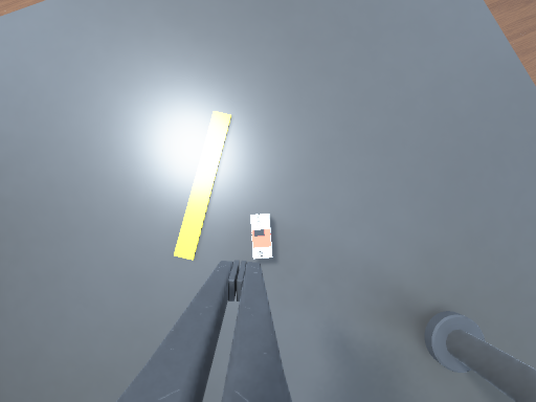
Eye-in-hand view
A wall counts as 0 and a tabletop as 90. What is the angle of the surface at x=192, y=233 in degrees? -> 90°
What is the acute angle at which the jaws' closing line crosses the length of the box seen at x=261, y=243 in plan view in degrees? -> 83°
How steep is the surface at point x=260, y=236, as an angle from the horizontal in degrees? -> 0°
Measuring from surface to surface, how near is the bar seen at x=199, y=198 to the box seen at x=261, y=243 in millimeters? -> 80 mm
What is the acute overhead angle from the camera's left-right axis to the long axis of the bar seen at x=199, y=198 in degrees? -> 77°
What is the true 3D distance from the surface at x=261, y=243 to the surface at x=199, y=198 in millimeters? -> 138 mm
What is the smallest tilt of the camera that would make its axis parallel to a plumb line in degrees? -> 7°
